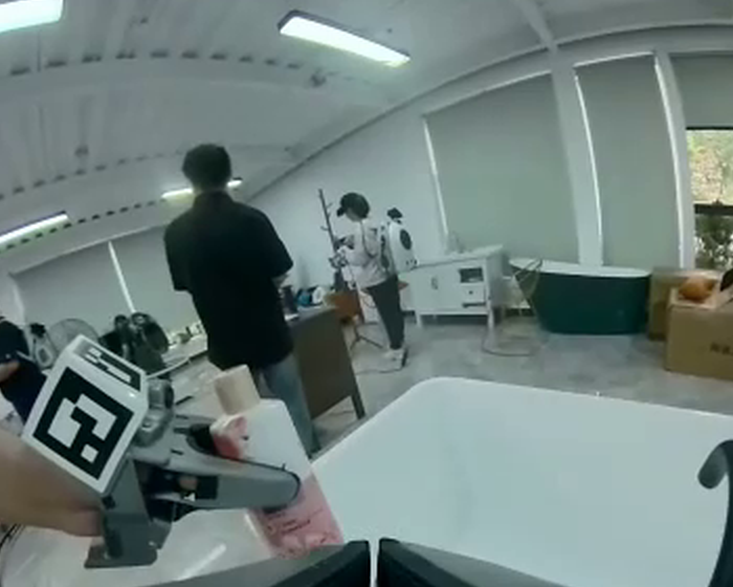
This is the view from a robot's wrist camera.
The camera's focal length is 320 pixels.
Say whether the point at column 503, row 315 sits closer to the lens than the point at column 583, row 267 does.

no

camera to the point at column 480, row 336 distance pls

About 3.16 m from the camera.

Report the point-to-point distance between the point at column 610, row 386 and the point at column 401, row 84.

Just about 3.75 m.

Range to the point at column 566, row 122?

That's 2.94 m.

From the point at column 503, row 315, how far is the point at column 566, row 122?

~2.25 m

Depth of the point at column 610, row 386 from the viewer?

About 1.69 m.

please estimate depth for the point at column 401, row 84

Around 3.56 m.

